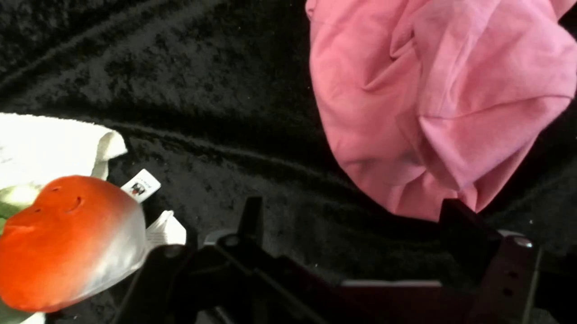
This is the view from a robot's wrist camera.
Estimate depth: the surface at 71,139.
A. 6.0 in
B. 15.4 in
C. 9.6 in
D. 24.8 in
C
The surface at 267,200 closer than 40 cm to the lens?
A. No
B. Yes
B
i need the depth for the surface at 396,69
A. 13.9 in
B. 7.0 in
B
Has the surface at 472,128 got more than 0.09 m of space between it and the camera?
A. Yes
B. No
A
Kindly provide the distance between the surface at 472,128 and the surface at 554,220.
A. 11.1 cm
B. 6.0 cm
A
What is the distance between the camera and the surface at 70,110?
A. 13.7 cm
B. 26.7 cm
B
